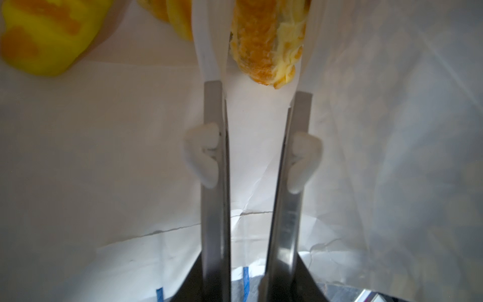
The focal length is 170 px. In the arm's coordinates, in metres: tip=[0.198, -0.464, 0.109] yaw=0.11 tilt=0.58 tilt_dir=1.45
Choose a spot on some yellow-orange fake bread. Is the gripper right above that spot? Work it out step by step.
Yellow-orange fake bread: pixel (269, 22)
Going straight down, the gripper lands at: (229, 208)
Error right in the picture ~ 0.016 m
Error up in the picture ~ 0.125 m
Picture right, in the arm's axes = (cos(yaw), sin(yaw)) = (cos(0.11), sin(0.11)) = (0.994, 0.110)
Picture up, in the arm's axes = (-sin(yaw), cos(yaw)) = (-0.110, 0.994)
Move = error right * picture right + error up * picture up = 0.016 * (0.994, 0.110) + 0.125 * (-0.110, 0.994) = (0.002, 0.126) m
Goal = tip + move = (0.198, -0.464) + (0.002, 0.126) = (0.200, -0.338) m
Distance to move = sqrt(0.002**2 + 0.126**2) = 0.126 m
Lined up (within 0.02 m)? 0.126 >= 0.02, so no
